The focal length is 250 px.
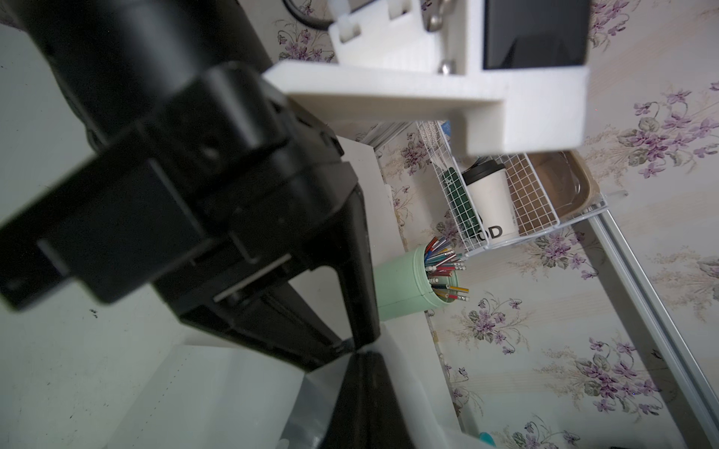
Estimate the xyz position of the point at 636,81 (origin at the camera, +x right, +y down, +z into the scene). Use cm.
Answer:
(45.3, -21.9, 41.5)

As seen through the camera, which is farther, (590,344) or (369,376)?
(590,344)

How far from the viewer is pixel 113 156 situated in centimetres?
4.2

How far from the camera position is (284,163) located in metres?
0.044

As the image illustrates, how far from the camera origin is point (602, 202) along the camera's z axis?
15.86 inches

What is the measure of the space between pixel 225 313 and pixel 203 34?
0.240 ft

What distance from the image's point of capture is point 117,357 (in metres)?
0.256

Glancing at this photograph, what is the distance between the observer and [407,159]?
0.716 meters

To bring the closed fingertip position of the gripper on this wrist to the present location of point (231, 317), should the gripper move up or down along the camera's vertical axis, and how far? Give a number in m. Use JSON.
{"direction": "up", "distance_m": 0.023}

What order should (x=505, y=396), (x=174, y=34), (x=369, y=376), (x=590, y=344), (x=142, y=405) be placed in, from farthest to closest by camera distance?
(x=505, y=396), (x=590, y=344), (x=142, y=405), (x=369, y=376), (x=174, y=34)

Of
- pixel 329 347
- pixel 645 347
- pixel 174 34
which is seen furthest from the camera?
pixel 645 347

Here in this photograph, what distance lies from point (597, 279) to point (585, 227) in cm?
8.8

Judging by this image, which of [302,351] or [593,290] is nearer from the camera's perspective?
[302,351]

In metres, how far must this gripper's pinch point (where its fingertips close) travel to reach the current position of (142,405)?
0.298

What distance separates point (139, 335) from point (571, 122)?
1.269ft

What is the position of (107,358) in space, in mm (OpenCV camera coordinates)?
(-255, 126, 251)

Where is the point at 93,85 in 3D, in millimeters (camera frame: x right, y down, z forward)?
(-64, -31, 60)

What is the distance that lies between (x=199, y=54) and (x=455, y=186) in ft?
1.352

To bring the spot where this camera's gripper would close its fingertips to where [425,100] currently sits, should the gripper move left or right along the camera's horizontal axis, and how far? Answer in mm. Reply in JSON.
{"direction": "right", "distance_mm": 16}

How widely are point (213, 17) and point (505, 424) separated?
742mm

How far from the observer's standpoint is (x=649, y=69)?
0.404 metres

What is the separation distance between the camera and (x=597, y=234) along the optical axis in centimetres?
41.2

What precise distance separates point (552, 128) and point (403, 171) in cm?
67.0

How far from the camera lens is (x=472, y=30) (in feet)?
0.208

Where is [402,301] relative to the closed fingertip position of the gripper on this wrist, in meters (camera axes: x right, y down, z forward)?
(0.070, 0.076, 0.343)

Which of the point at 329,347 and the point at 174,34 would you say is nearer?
the point at 174,34

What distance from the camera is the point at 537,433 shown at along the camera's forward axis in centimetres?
50.3
